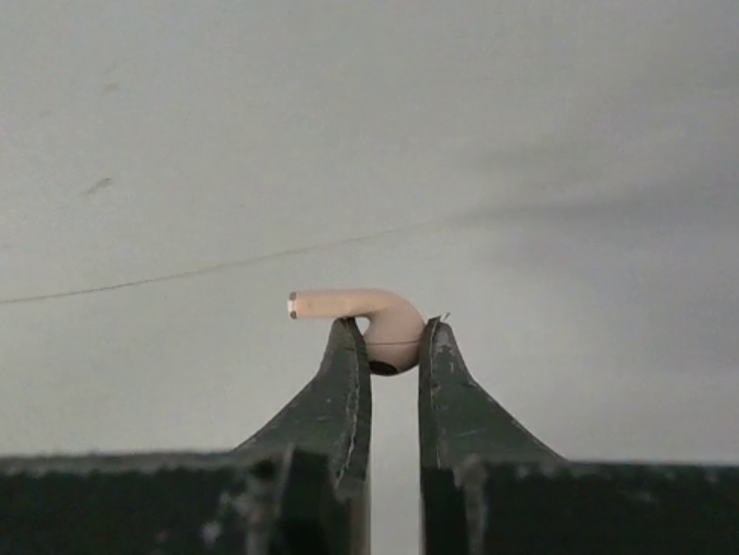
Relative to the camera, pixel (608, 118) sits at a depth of 19 centimetres.
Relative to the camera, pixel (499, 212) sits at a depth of 20 centimetres.
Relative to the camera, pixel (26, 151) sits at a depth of 17 centimetres.
